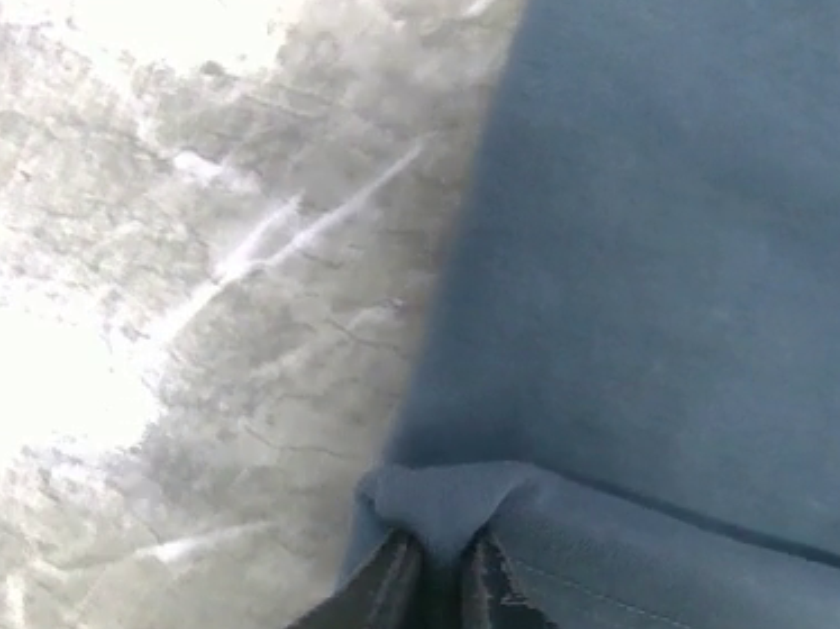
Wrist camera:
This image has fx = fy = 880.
How far should you strafe to line up with the cloth @ column 820, row 234? Answer in a sentence.

To line the gripper up with the cloth @ column 820, row 234, it needs to move 0.066m to the right.

How far forward along the approach axis does the cloth @ column 820, row 234 sit relative to the gripper's fingertips? Answer in a sentence.

The along-axis distance from the fingertips to the cloth @ column 820, row 234 works out to 0.047m.

